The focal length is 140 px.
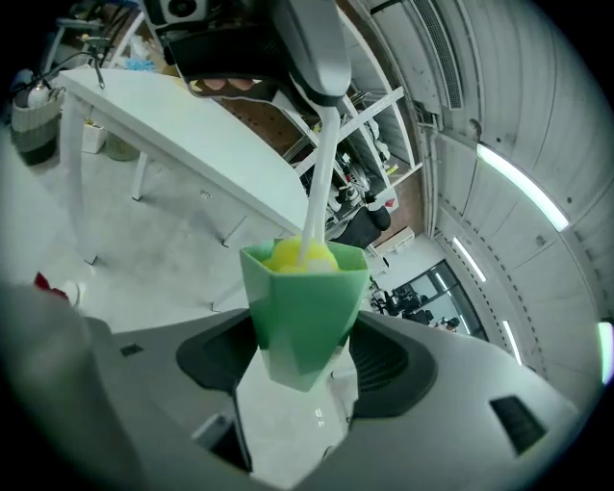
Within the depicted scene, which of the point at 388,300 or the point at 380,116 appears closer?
the point at 380,116

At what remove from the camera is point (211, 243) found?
951mm

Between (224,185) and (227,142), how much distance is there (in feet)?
0.624

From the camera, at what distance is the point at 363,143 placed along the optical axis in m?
1.383

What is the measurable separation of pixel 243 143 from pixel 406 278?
5247 mm

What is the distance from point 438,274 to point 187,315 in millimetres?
5664

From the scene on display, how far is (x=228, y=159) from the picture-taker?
0.889 feet

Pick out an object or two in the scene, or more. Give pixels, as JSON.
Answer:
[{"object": "cup", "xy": [307, 308]}]

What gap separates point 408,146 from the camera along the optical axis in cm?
128.2

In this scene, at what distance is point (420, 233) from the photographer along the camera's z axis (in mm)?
4272

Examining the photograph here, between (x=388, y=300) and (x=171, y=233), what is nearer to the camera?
(x=171, y=233)

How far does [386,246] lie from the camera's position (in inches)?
152.70

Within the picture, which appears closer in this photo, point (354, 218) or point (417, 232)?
point (354, 218)

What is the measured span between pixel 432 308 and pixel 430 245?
79.77 inches

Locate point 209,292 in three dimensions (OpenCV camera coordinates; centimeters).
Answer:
(-60.8, 29.6, 78.7)

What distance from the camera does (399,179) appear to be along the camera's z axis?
1.610m

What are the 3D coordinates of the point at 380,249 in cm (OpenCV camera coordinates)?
(211.3, 13.1, 393.1)

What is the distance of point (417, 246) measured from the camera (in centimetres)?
421.6
